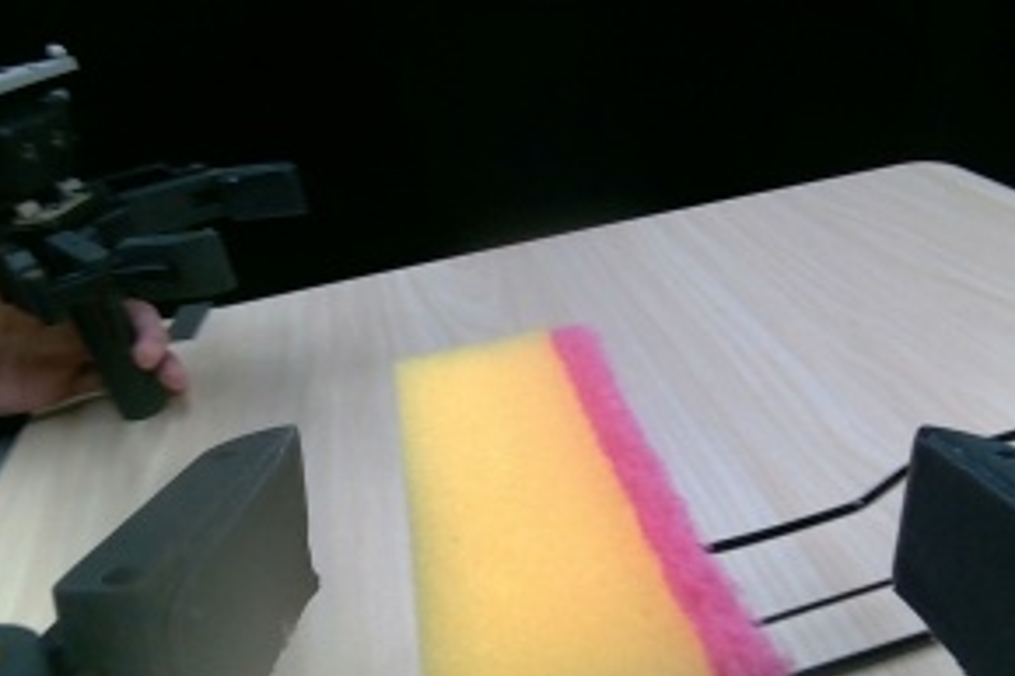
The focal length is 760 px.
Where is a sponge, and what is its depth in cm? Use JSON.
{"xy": [603, 674], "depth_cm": 6.6}
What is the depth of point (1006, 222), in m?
0.441
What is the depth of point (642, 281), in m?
0.437
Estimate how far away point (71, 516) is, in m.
0.326
